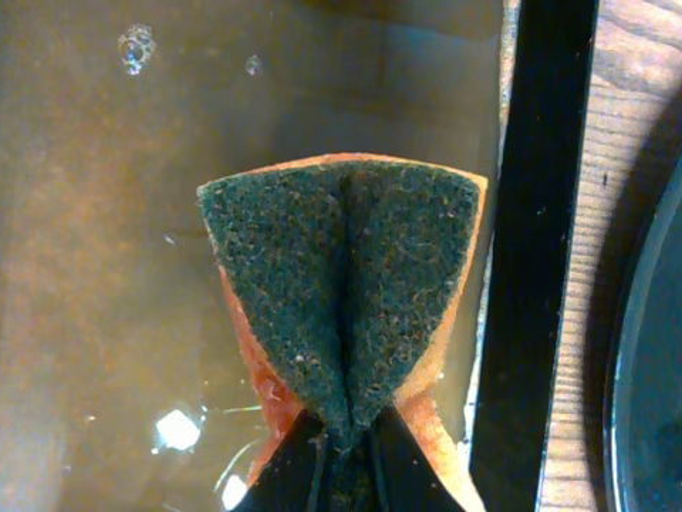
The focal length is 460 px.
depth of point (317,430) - 3.1 in
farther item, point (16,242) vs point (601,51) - point (601,51)
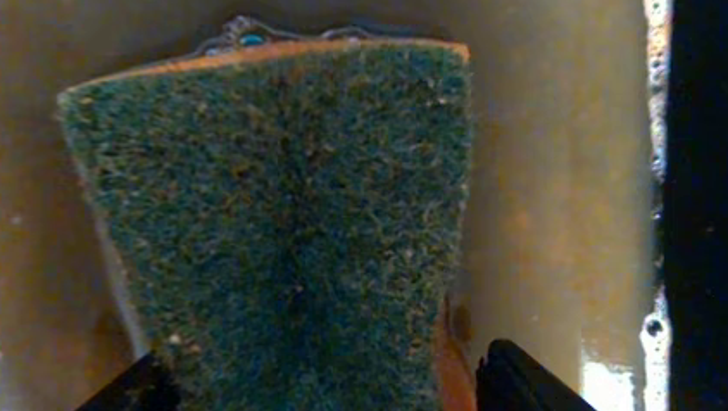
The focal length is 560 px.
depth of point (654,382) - 4.4 in
